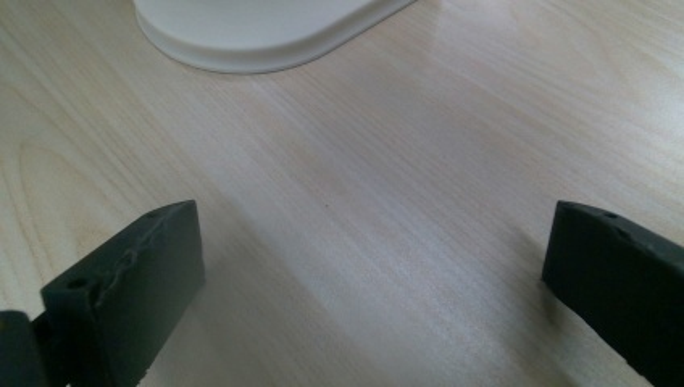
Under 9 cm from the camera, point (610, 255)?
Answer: yes
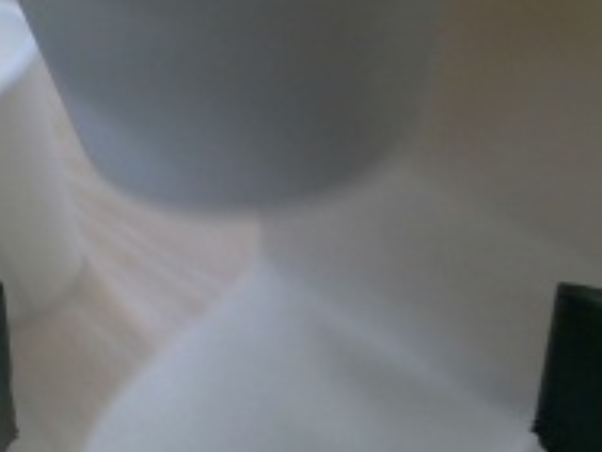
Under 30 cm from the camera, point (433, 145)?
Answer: yes
